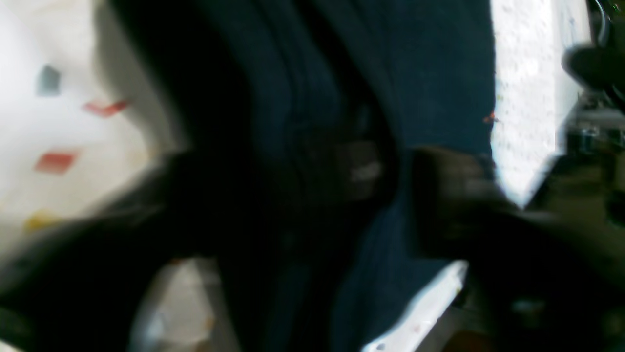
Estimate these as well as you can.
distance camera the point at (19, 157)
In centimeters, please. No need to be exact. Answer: 7
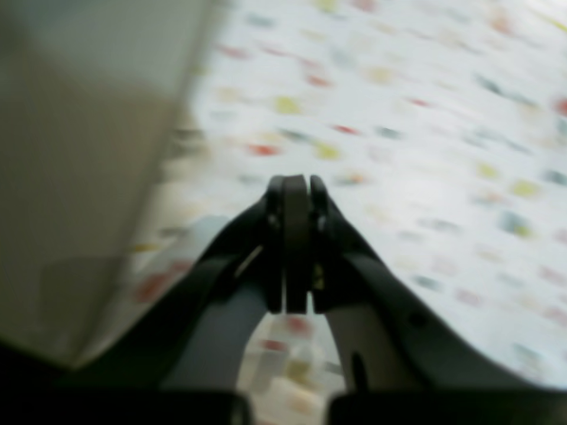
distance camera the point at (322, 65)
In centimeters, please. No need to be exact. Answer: 19
